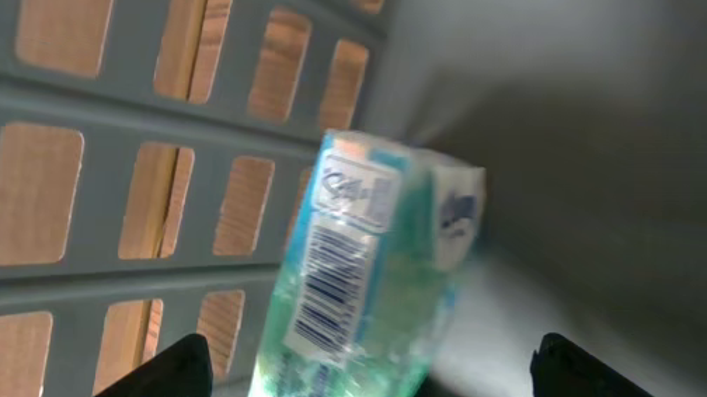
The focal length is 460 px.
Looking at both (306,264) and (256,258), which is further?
(256,258)

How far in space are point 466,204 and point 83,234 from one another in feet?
0.278

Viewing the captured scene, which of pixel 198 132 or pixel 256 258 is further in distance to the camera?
pixel 256 258

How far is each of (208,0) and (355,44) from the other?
0.150 meters

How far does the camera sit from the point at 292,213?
13.1 cm

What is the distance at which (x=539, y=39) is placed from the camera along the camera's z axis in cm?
12.1

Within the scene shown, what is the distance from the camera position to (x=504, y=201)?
126mm

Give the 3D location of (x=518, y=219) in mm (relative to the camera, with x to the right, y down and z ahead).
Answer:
(45, 6, 123)

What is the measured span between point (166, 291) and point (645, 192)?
11.6cm

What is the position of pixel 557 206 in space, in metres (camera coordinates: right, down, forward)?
(0.053, 0.002, 0.117)

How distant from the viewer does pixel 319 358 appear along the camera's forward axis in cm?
10.1

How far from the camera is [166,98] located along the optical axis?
0.093 m

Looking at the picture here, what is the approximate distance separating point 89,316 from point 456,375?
0.317 ft

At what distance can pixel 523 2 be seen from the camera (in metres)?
0.123

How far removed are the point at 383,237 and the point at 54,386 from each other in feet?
0.246

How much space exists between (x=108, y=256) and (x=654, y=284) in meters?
0.122

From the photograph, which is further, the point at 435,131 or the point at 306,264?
the point at 435,131

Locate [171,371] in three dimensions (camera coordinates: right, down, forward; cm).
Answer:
(-3.3, 3.2, 8.4)

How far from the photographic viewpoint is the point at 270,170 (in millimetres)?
122

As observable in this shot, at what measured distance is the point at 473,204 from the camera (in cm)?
12.0

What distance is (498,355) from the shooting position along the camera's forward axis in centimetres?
12.5
